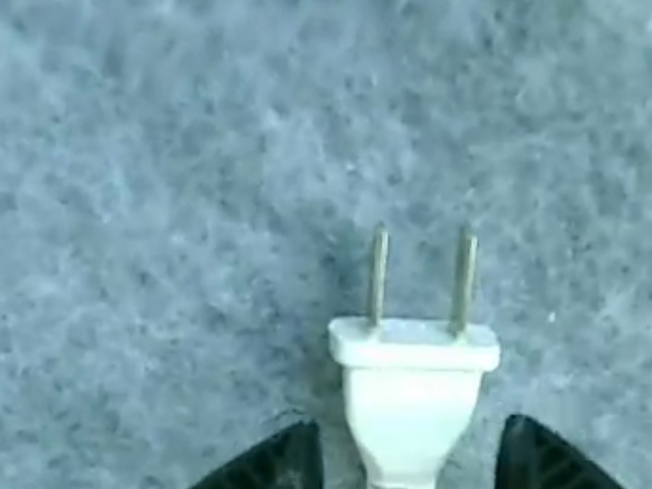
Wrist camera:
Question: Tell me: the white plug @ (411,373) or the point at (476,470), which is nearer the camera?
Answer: the white plug @ (411,373)

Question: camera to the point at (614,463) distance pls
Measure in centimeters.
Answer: 13.3 centimeters

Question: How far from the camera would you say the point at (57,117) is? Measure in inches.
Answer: 4.8 inches

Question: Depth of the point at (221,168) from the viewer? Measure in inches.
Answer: 4.8 inches

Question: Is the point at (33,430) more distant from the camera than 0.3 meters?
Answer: no

